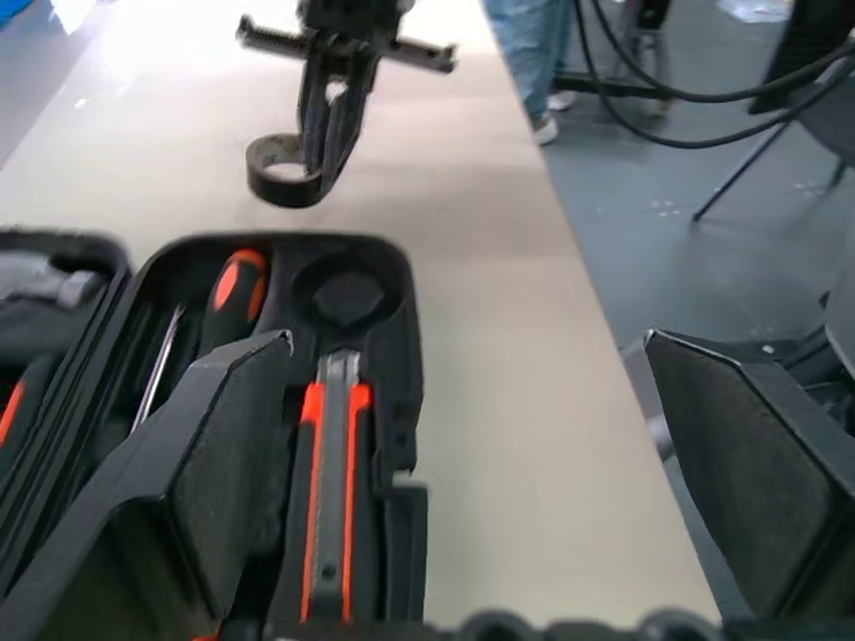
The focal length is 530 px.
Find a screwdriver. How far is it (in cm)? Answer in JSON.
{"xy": [238, 290], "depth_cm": 25.9}
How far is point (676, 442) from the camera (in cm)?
9.1
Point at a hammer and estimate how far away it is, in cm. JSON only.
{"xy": [28, 274], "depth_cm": 26.9}
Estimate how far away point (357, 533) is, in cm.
18.0
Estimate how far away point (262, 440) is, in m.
0.086
